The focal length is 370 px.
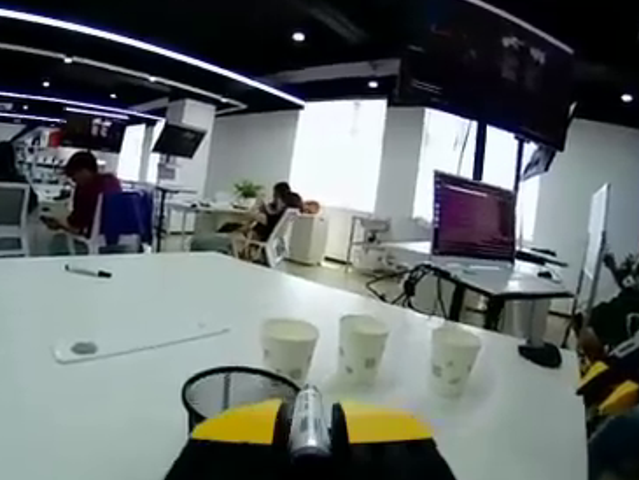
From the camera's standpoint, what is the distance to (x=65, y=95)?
5034 millimetres

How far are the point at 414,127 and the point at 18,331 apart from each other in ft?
16.92

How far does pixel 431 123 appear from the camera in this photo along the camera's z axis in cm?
478.0

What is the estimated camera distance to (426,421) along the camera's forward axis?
393 millimetres

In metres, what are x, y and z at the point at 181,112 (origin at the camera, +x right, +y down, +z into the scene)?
(-2.261, -2.101, 5.548)

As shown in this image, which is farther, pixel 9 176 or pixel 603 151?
pixel 603 151

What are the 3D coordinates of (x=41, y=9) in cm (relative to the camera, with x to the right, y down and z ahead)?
(-284.5, -241.2, 243.9)

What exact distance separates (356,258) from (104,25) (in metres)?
4.37

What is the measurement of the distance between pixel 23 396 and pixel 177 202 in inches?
149.69

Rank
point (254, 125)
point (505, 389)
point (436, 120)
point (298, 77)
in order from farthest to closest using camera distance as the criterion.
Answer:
1. point (254, 125)
2. point (298, 77)
3. point (436, 120)
4. point (505, 389)

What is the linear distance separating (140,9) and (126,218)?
8.496ft

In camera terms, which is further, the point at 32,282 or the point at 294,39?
the point at 294,39

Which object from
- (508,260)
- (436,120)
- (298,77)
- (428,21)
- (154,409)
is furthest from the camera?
(298,77)

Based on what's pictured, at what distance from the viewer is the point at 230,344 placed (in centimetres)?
54.9

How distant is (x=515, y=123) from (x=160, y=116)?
6217 mm

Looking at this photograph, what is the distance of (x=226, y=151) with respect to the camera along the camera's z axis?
242.22 inches

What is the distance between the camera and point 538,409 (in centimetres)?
42.0

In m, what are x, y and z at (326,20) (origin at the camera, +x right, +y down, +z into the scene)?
(0.100, -2.363, 3.487)

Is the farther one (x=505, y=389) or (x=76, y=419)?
(x=505, y=389)

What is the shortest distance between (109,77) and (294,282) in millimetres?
6089

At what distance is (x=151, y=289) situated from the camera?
0.74 metres

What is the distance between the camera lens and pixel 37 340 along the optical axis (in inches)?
15.75

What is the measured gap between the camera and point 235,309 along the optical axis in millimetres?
720
